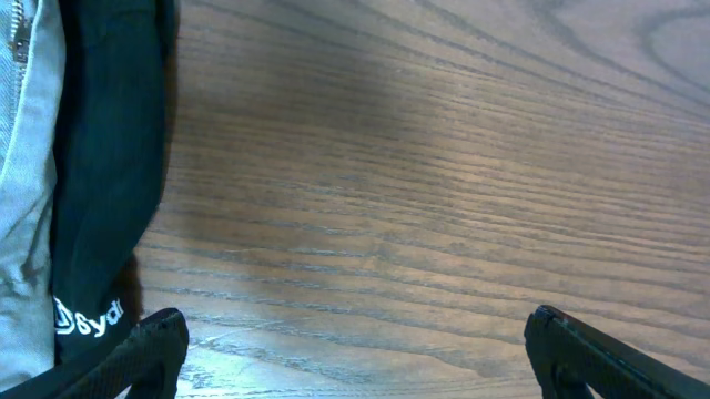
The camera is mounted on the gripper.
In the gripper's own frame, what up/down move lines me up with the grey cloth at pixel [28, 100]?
1.8in up
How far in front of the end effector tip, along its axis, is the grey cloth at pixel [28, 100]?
~2.7in
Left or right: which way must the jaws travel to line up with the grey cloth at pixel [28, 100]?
left
